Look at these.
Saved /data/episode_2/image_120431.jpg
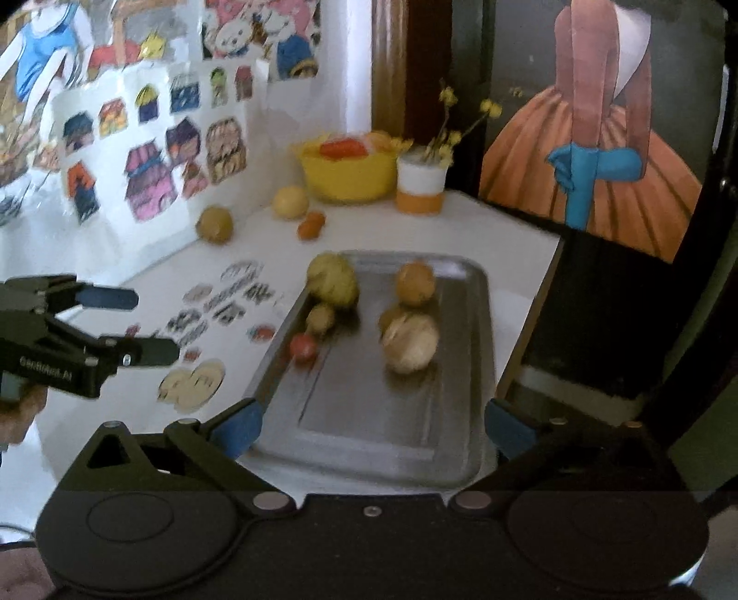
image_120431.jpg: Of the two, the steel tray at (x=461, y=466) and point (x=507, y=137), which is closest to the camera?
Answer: steel tray at (x=461, y=466)
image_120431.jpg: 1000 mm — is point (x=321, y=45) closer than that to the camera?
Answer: yep
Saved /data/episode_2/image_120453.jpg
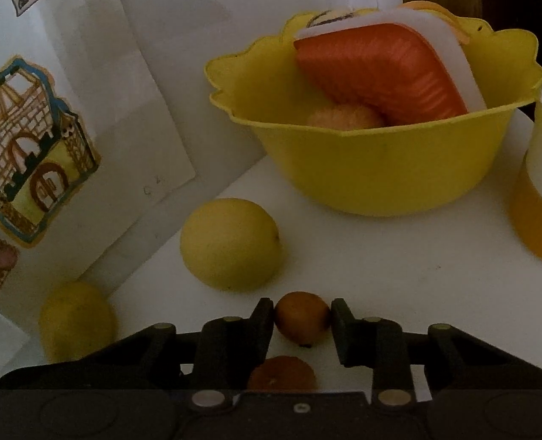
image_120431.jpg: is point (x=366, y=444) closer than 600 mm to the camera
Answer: yep
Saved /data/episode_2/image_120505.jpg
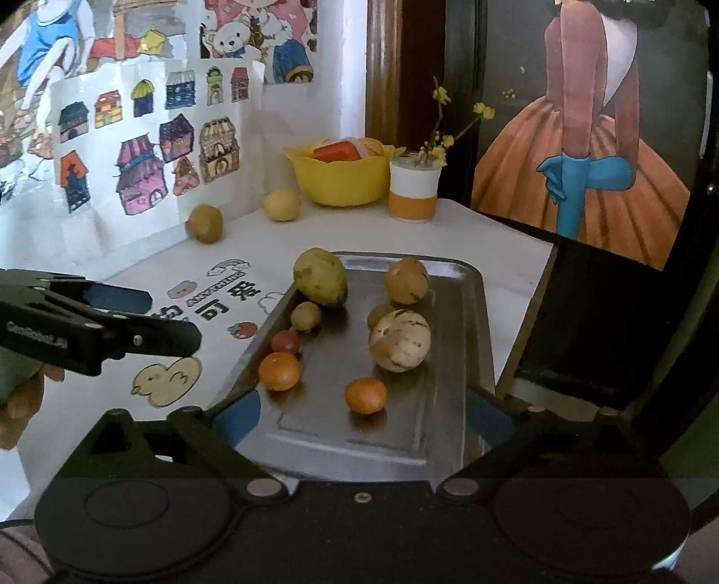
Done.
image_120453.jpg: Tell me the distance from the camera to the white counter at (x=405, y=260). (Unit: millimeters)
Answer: 175
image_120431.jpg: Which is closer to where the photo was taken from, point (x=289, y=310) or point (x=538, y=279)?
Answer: point (x=289, y=310)
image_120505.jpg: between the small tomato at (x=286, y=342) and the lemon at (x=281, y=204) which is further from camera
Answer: lemon
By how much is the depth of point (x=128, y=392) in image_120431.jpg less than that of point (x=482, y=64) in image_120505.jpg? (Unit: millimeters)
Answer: 328
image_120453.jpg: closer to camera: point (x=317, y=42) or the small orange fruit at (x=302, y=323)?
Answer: small orange fruit at (x=302, y=323)
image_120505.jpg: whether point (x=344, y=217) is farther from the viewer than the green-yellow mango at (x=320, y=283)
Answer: yep
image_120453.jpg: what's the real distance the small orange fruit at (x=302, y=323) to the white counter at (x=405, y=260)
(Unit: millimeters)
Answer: 77
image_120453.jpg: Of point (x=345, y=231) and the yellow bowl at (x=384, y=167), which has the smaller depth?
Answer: yellow bowl at (x=384, y=167)
